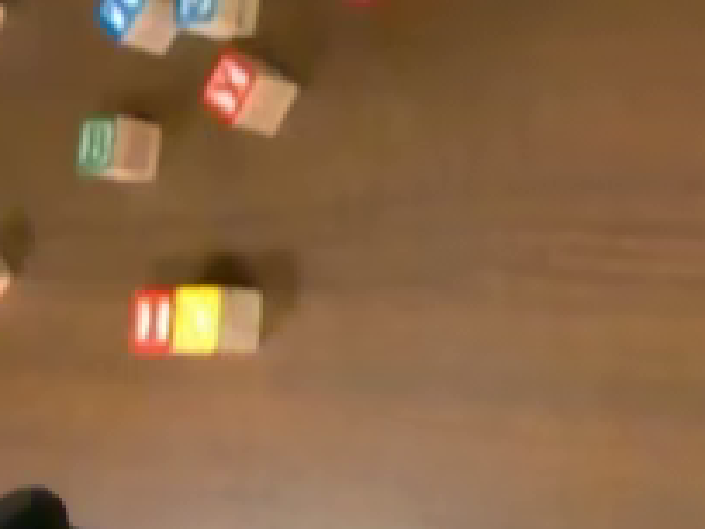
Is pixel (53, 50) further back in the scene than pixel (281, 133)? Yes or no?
Yes.
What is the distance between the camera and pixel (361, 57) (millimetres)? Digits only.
586
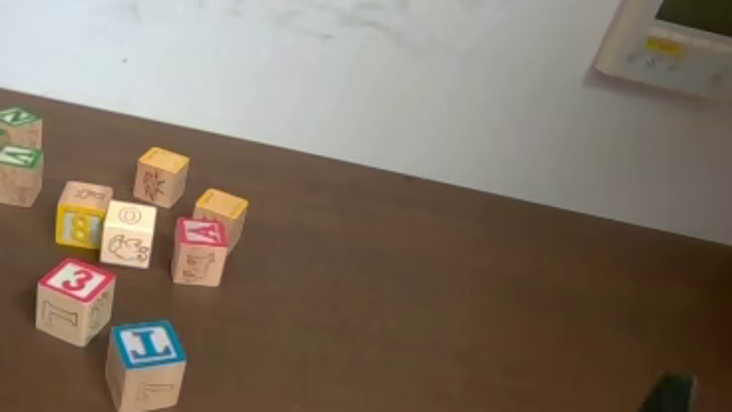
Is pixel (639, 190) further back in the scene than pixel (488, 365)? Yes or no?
Yes.
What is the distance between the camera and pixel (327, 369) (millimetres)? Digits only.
371
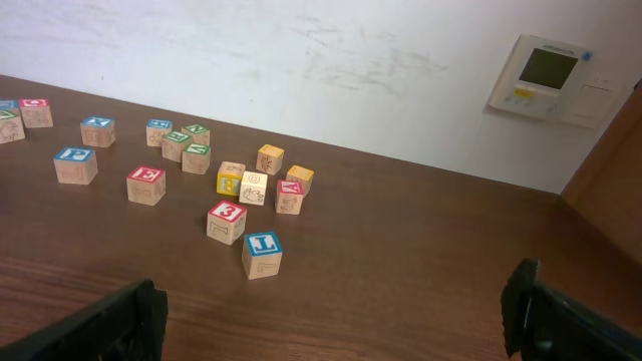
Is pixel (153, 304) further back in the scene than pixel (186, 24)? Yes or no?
No.
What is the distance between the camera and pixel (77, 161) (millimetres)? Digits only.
354
